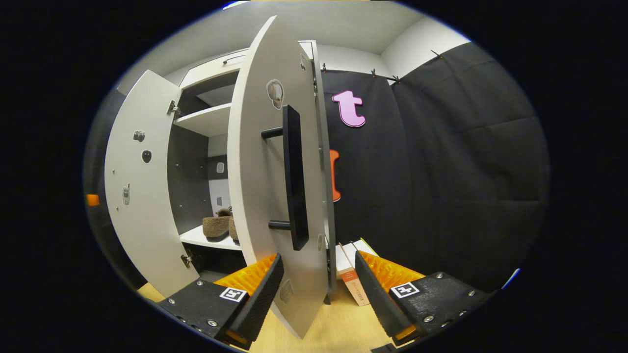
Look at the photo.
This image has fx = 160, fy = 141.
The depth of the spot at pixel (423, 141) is 698 mm.
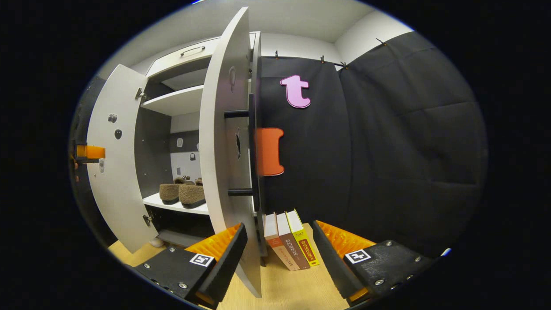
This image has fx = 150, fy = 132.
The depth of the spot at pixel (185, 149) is 616 mm.
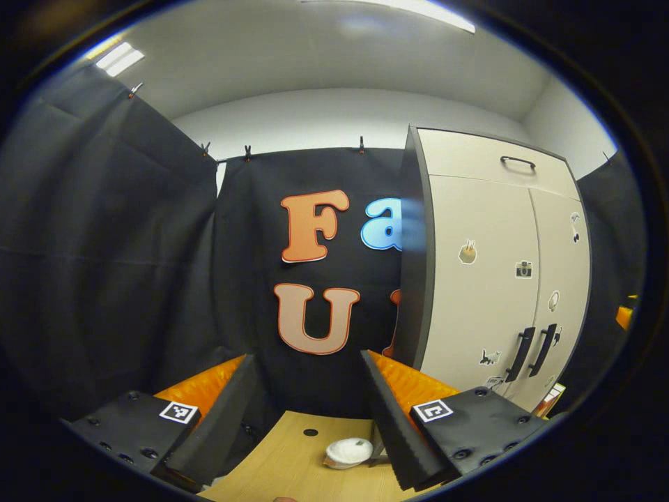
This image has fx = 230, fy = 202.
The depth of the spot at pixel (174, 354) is 542 mm.
